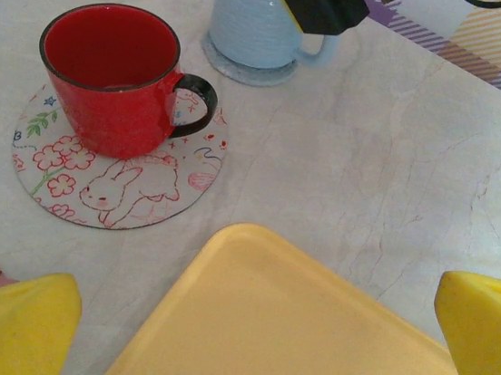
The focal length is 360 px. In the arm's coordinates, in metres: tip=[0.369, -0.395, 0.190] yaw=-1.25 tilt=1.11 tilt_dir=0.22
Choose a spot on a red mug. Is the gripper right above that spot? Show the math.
Red mug: at (110, 76)
Spot straight below the gripper: (203, 369)
Gap right in the picture ≈ -0.100 m
Gap up in the picture ≈ 0.213 m
Picture right, in the arm's axes = (cos(yaw), sin(yaw)) = (cos(-1.25), sin(-1.25)) = (0.315, -0.949)
Picture up, in the arm's axes = (-sin(yaw), cos(yaw)) = (0.949, 0.315)
Move = gap right · picture right + gap up · picture up = -0.100 · (0.315, -0.949) + 0.213 · (0.949, 0.315) = (0.171, 0.162) m
Target = tip + move = (0.369, -0.395) + (0.171, 0.162) = (0.540, -0.233) m
Length of the move = √(0.171² + 0.162²) = 0.236 m
Lined up (within 0.02 m)? 0.236 ≥ 0.02, so no
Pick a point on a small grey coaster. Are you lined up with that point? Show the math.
Small grey coaster: at (250, 78)
Spot straight below the gripper: (203, 369)
Gap right in the picture ≈ 0.028 m
Gap up in the picture ≈ 0.261 m
Picture right, in the arm's axes = (cos(yaw), sin(yaw)) = (cos(-1.25), sin(-1.25)) = (0.315, -0.949)
Picture up, in the arm's axes = (-sin(yaw), cos(yaw)) = (0.949, 0.315)
Move = gap right · picture right + gap up · picture up = 0.028 · (0.315, -0.949) + 0.261 · (0.949, 0.315) = (0.257, 0.056) m
Target = tip + move = (0.369, -0.395) + (0.257, 0.056) = (0.626, -0.339) m
Length of the move = √(0.257² + 0.056²) = 0.263 m
Lined up (within 0.02 m)? 0.263 ≥ 0.02, so no
